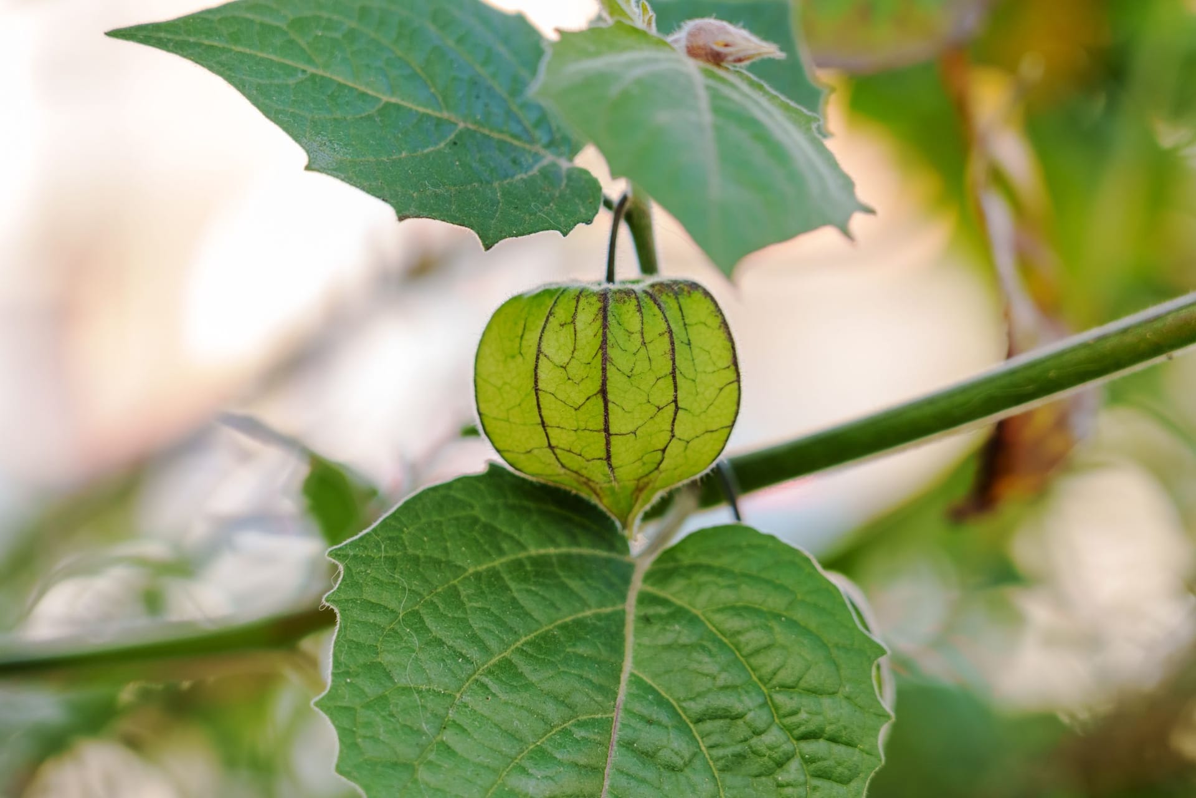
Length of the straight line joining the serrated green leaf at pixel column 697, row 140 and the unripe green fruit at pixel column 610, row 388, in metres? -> 0.04 meters
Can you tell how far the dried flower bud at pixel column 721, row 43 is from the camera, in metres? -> 0.19 meters
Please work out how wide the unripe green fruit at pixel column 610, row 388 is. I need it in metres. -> 0.03 meters
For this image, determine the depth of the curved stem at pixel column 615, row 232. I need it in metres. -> 0.21 meters
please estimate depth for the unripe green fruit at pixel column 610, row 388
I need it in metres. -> 0.20 meters
